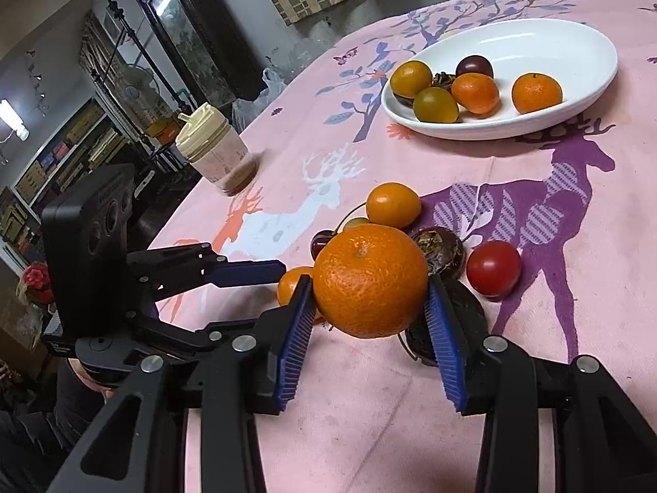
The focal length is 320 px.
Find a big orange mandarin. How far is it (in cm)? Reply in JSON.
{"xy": [370, 274], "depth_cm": 10.5}
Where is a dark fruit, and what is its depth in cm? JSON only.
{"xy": [471, 65], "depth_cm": 28.3}
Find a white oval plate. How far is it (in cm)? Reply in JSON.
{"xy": [566, 51], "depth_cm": 28.0}
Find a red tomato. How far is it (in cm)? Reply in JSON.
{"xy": [494, 264], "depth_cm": 15.4}
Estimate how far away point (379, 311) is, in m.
0.102
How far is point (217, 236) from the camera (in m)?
0.365
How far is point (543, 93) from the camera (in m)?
0.211
